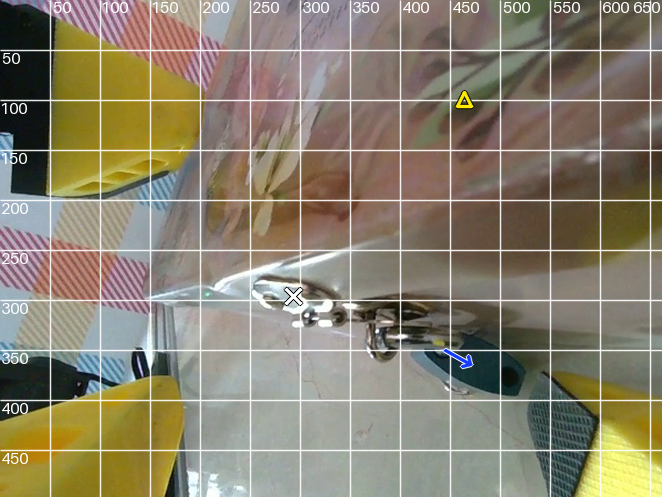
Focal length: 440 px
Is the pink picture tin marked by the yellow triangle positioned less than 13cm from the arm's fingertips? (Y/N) Y
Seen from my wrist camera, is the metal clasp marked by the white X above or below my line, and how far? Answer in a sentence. Nudge it 3.0cm up.
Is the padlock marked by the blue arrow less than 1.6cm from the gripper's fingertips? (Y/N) N
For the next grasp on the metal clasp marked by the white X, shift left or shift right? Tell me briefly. Left, as far as I can tell.
